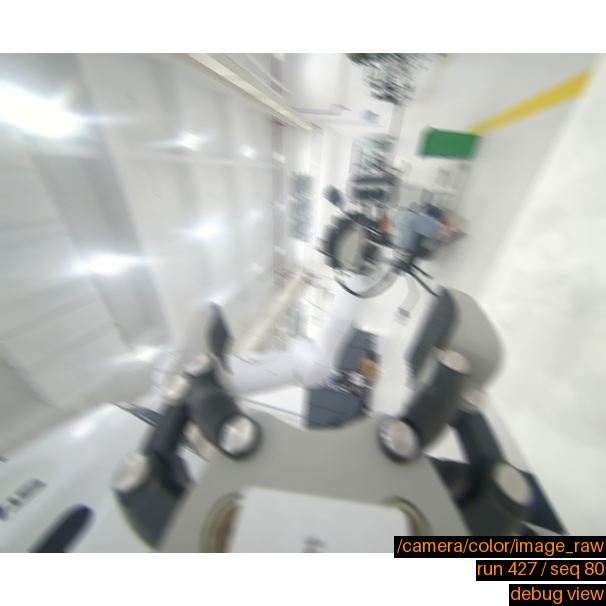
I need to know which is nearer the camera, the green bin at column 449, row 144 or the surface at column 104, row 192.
the green bin at column 449, row 144

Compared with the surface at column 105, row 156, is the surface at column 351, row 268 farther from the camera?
no

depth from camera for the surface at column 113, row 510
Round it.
approx. 0.2 metres

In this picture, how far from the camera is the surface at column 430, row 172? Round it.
approx. 3.2 metres

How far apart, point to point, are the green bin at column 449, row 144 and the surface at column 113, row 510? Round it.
approx. 2.8 metres

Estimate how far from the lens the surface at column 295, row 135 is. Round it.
approx. 7.6 metres

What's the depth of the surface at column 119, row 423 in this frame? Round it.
approx. 0.3 metres

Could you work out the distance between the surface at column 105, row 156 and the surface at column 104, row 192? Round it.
approx. 0.6 metres

